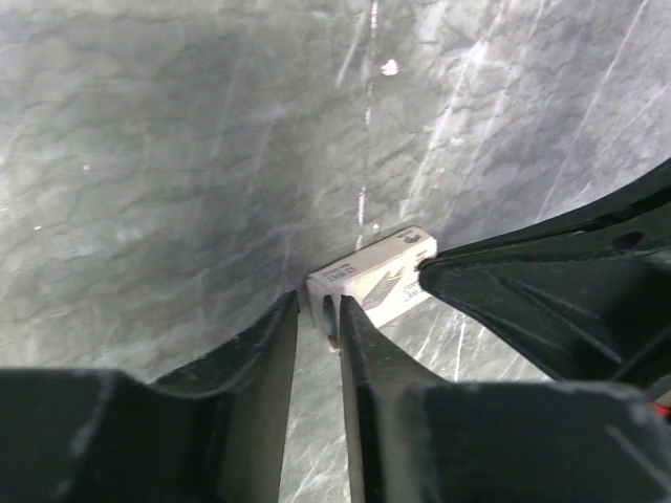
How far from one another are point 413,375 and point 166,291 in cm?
9.2

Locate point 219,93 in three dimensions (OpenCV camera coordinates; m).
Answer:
(-0.034, -0.047, 0.121)

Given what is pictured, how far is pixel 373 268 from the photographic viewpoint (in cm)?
16.3

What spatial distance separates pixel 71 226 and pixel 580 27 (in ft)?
0.758

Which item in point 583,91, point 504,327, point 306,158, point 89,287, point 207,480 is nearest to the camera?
point 207,480

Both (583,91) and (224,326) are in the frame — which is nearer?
(224,326)

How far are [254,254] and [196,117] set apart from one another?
5.0 cm

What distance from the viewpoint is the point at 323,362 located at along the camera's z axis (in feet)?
0.620

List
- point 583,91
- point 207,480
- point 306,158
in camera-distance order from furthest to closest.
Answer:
point 583,91 → point 306,158 → point 207,480

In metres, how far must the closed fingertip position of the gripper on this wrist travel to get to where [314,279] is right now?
0.015

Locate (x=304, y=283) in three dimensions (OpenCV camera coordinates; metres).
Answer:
(-0.012, 0.012, 0.165)

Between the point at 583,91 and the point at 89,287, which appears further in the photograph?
the point at 583,91

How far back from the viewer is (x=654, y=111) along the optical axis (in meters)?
0.265

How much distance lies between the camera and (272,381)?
105mm

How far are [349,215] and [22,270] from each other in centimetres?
10.8

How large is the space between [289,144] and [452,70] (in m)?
0.076

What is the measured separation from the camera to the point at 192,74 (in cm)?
11.5

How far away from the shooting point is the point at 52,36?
0.315 feet

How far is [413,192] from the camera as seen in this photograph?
0.178m

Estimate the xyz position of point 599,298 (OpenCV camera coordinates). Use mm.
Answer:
(94, 16, 144)

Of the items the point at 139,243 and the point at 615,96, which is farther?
the point at 615,96

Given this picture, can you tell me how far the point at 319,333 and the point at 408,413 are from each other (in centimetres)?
13.8

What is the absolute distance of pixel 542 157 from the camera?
0.219 meters

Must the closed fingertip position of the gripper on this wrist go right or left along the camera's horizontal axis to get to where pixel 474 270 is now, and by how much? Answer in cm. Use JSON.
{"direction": "right", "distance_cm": 6.2}

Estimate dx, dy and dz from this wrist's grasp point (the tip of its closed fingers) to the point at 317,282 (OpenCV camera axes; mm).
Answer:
(-1, -7, 11)

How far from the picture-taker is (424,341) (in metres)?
0.225

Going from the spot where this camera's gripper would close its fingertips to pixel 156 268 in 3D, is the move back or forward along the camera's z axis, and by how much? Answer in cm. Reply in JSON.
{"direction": "back", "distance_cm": 1.8}
